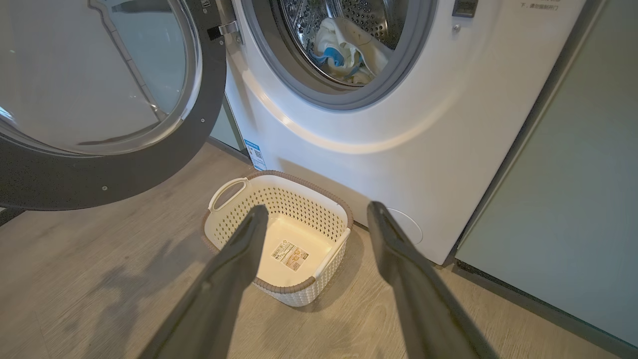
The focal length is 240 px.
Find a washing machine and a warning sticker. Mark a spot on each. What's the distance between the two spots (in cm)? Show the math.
Washing machine: pixel (160, 75), depth ≈ 41.8 cm
Warning sticker: pixel (291, 256), depth ≈ 58.3 cm
Gap across the image ≈ 42.2 cm
Depth gap = 58.3 - 41.8 = 16.5 cm
Distance = √(gap across the image² + depth gap²) = √(42.2² + 16.5²) = 45.3 cm
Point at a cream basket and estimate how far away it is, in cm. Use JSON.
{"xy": [309, 230], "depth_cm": 62.5}
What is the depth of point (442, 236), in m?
0.449
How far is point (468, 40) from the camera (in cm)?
25.5
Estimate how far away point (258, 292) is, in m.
0.536
